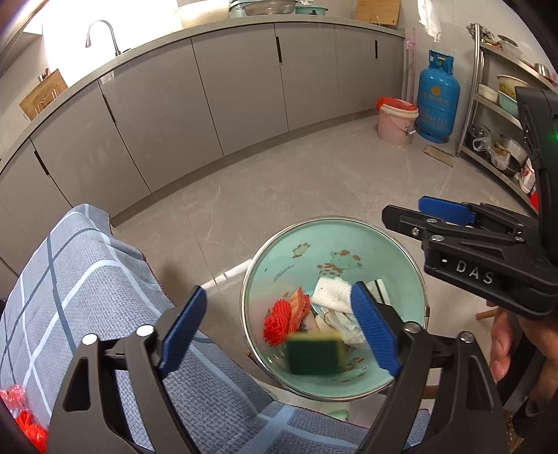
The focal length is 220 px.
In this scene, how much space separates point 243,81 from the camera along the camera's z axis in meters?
0.839

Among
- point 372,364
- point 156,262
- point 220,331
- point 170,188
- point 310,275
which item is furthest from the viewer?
point 170,188

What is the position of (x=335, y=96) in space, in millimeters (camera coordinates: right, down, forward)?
(373, -840, 1146)

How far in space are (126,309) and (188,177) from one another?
1020 millimetres

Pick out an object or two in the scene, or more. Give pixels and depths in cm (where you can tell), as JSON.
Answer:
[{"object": "pink bucket", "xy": [398, 122], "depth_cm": 98.4}, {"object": "red net", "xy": [277, 320]}, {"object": "grey checked cloth", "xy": [87, 279]}, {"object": "teal basin", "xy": [349, 241], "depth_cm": 29.3}, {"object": "white cloth", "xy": [331, 293], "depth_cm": 32.0}]

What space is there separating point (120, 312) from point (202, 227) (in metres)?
0.776

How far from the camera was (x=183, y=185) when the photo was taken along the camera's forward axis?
1.052 metres

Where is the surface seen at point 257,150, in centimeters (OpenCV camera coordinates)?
(-10.8, -44.3, 115.1)

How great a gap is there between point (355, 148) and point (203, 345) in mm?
1239

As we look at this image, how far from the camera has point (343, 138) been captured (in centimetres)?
121.9

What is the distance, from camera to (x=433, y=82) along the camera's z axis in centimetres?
84.3

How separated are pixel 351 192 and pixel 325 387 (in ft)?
2.729

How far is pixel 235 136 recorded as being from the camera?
1026mm

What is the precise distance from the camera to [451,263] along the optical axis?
0.246ft

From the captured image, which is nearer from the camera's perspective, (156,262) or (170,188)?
(156,262)

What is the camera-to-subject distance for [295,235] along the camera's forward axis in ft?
0.908

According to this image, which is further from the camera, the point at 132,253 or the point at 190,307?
the point at 132,253

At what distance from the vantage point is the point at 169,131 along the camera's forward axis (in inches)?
32.42
